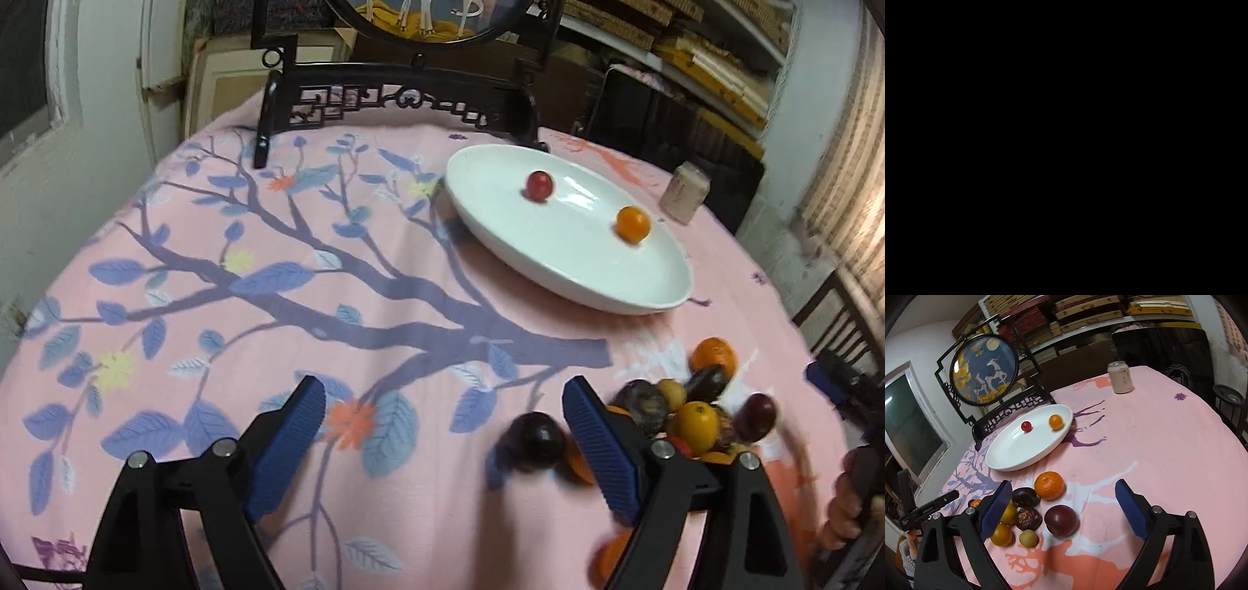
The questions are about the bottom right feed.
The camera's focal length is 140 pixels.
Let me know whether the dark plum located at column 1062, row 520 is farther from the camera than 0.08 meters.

yep

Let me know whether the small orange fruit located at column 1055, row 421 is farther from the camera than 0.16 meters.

yep

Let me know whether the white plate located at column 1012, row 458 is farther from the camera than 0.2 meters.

yep

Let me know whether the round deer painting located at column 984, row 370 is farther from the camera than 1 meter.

nope

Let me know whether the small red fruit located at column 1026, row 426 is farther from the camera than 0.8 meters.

nope

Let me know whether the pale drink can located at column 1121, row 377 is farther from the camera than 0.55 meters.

nope

